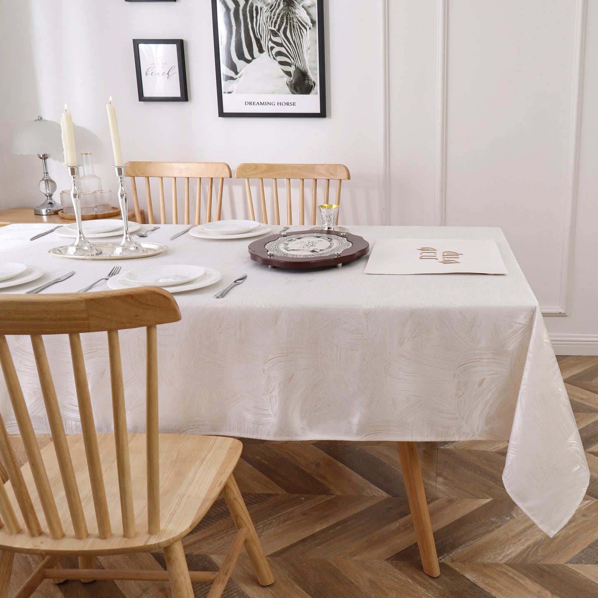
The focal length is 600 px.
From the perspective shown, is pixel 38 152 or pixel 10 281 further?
pixel 38 152

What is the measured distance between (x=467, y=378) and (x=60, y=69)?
2424 mm

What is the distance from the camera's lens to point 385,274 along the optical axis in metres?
1.30

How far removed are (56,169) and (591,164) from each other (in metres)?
2.41

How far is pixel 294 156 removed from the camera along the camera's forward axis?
2.70 metres

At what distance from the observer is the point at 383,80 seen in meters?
2.55

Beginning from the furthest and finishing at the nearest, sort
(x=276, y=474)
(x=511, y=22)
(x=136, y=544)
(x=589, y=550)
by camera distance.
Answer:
(x=511, y=22) > (x=276, y=474) > (x=589, y=550) > (x=136, y=544)

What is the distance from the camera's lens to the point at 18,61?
2.71m

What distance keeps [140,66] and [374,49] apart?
1.02 m

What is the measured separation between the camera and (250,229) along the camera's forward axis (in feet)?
5.68

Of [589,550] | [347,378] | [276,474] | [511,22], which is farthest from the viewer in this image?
[511,22]

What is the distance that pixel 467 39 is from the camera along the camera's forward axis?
247 centimetres

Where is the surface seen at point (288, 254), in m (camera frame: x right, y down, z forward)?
(-0.02, -0.10, 1.39)

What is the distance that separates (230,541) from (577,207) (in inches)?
78.2

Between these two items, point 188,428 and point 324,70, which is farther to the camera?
point 324,70

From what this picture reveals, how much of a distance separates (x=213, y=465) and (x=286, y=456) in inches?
35.3

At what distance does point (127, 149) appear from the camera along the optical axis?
2779mm

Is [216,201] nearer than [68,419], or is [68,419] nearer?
[68,419]

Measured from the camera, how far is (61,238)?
1.75 meters

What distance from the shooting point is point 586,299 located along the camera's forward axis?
267 cm

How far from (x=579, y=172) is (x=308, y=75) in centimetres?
122

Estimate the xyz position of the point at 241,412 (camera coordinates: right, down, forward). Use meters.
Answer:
(-0.11, 0.22, 1.17)

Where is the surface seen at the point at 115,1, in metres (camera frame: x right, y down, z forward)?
(-0.79, -1.28, 2.60)
